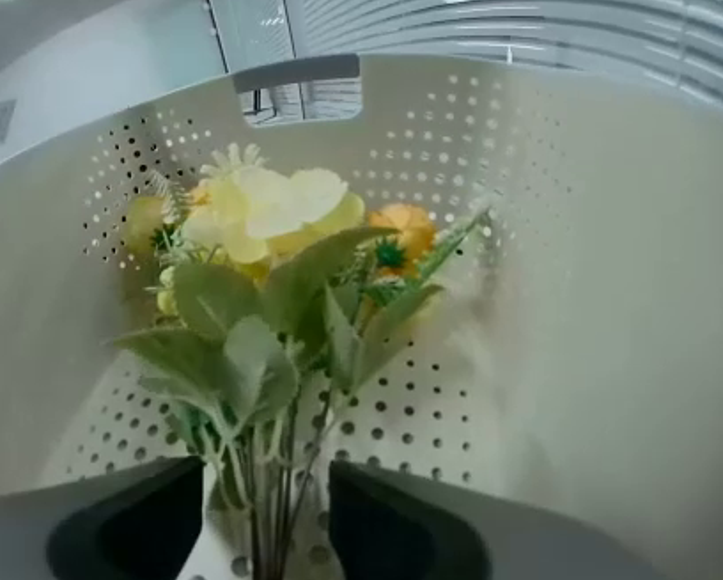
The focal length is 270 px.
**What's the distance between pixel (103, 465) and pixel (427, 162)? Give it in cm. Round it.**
approx. 25 centimeters

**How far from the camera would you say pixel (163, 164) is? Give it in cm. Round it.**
approx. 15 centimeters

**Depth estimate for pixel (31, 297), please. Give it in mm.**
approx. 67 millimeters

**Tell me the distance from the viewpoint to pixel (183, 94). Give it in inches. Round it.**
approx. 5 inches

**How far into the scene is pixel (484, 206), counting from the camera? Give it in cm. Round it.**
approx. 16 centimeters

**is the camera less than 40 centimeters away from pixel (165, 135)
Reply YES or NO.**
YES

